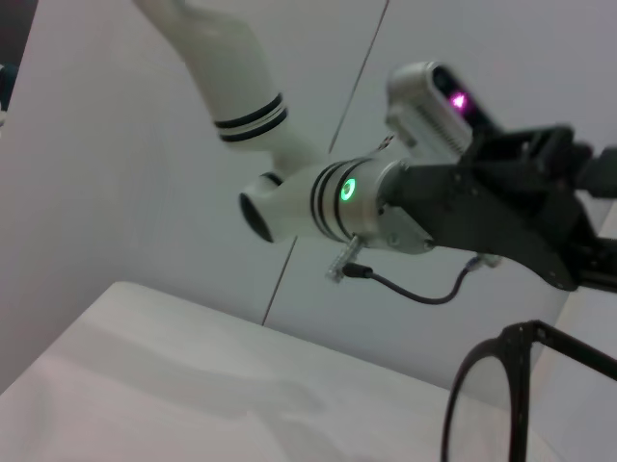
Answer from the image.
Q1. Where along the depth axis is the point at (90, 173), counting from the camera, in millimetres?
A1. Maybe 712 millimetres.

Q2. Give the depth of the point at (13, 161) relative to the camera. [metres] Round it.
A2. 0.71 metres from the camera.

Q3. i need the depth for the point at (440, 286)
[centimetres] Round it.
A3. 77 centimetres.

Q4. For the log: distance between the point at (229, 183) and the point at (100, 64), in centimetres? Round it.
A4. About 20 centimetres, straight-line.

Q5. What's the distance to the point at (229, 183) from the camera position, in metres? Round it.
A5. That's 0.72 metres.

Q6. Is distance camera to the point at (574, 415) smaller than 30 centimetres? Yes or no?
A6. no

